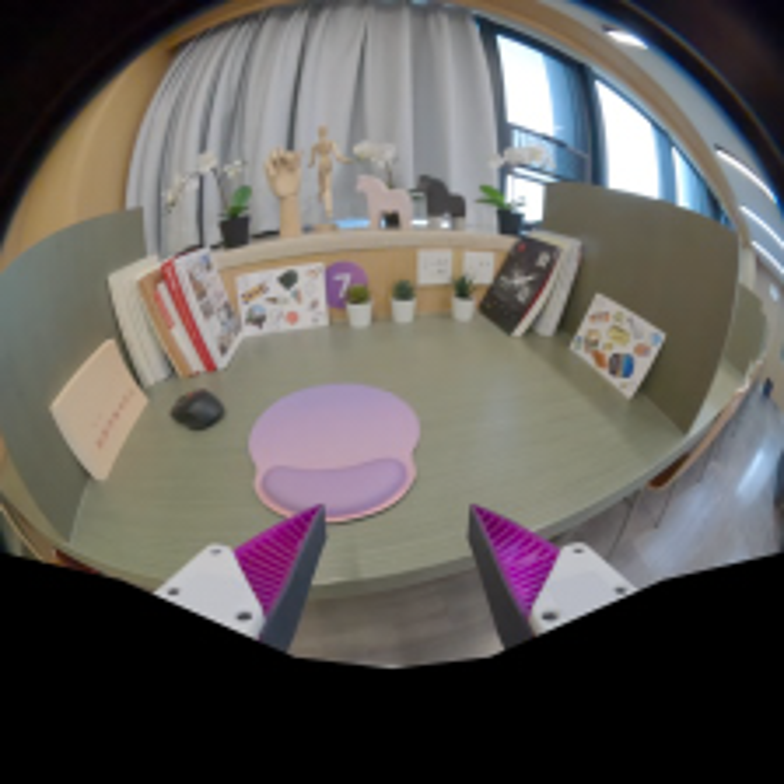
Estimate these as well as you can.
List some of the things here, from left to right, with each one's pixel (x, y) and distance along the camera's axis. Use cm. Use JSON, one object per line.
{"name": "red book", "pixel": [169, 267], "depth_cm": 41.2}
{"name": "black computer mouse", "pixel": [197, 411], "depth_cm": 39.9}
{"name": "small potted plant", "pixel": [236, 211], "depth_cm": 57.9}
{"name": "white orchid plant", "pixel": [239, 197], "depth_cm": 58.8}
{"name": "wooden mannequin figure", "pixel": [281, 166], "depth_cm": 54.4}
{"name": "white sticker-covered card", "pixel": [281, 299], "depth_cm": 66.3}
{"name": "wooden mannequin figure", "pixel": [323, 148], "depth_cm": 61.2}
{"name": "purple mouse pad", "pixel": [344, 449], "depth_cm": 37.5}
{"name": "small potted plant", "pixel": [358, 299], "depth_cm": 67.7}
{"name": "pink horse figurine", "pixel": [383, 201], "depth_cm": 66.7}
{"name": "white orchid plant", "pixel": [383, 155], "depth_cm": 64.7}
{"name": "small potted plant", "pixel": [404, 295], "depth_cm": 69.5}
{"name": "black horse figurine", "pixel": [439, 201], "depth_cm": 68.0}
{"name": "small potted plant", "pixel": [463, 306], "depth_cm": 70.8}
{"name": "small potted plant", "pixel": [509, 211], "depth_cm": 67.9}
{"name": "black book", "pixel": [526, 278], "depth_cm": 63.9}
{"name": "white orchid plant", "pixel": [533, 155], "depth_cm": 52.9}
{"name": "white sticker-covered card", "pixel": [610, 337], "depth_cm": 51.2}

